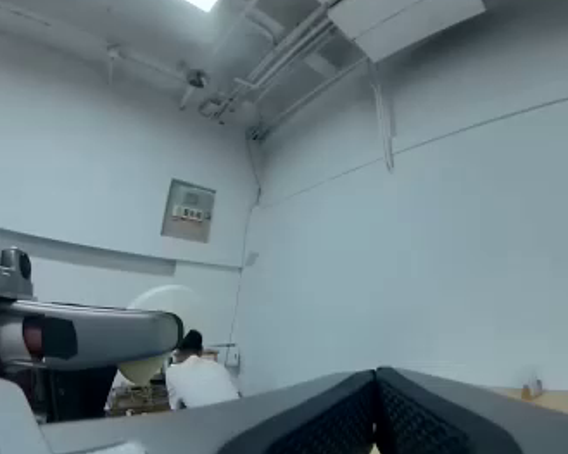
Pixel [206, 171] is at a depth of 103.8 in.
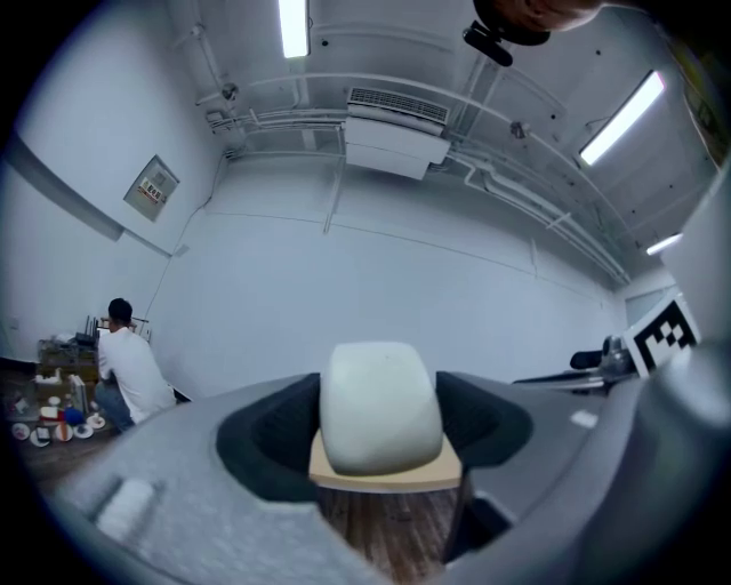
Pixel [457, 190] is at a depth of 71.1 in.
